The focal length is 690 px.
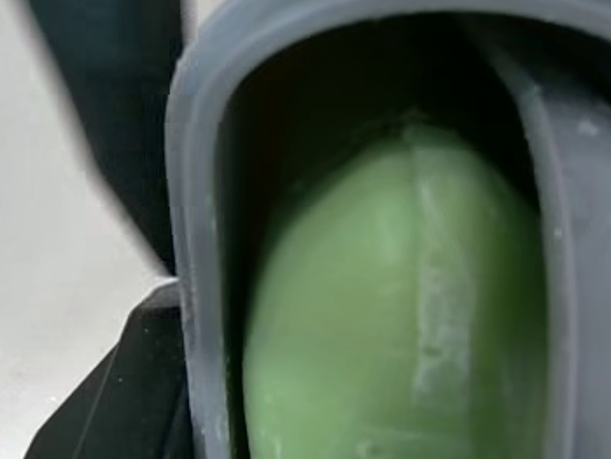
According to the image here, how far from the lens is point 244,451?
6.5cm

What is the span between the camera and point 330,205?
0.056m

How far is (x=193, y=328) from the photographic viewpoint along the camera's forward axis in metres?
0.059

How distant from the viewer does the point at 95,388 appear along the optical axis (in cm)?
6.4

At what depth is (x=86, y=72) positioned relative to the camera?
2.38 inches

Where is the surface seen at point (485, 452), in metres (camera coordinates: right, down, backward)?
(0.014, 0.017, -0.053)

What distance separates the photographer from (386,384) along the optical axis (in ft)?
0.172

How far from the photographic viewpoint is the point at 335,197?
0.185 feet

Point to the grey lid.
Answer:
[599,340]

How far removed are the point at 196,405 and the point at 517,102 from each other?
3.8 centimetres

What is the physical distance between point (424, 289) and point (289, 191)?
16 mm

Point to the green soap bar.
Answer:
(389, 409)

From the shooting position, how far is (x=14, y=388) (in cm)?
13.5

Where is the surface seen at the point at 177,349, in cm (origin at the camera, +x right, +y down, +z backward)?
(-1.3, 1.2, -6.7)
